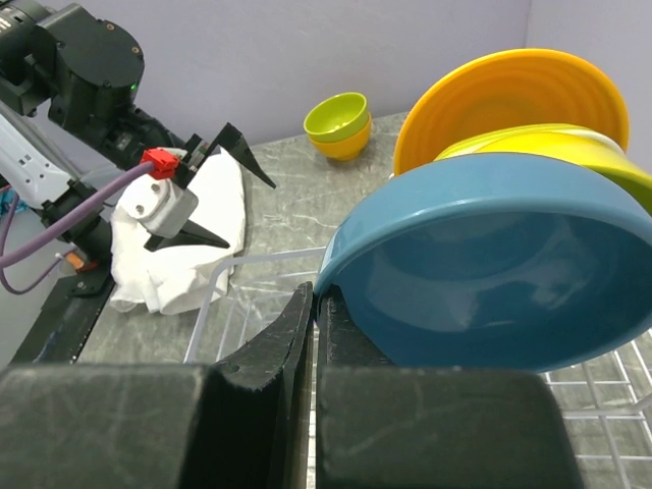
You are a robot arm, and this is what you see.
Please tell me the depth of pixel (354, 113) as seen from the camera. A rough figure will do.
70 centimeters
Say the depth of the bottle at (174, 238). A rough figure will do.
not in the image
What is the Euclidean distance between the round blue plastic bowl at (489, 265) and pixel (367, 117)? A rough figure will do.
52 centimeters
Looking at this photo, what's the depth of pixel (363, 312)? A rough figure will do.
18 centimeters
